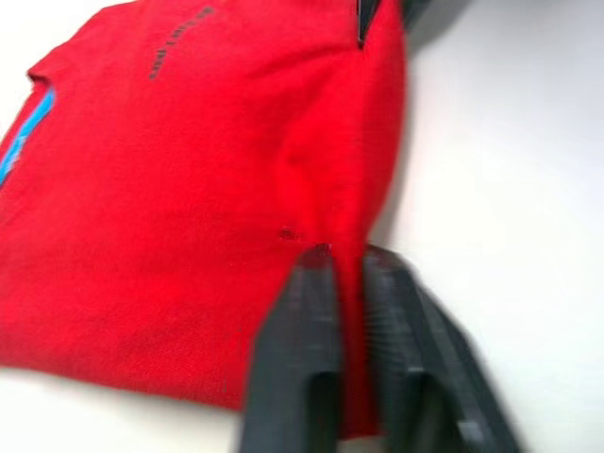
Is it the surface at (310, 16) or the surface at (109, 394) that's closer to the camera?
the surface at (109, 394)
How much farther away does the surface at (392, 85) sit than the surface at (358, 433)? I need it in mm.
41 millimeters
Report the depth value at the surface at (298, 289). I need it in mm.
71 millimeters
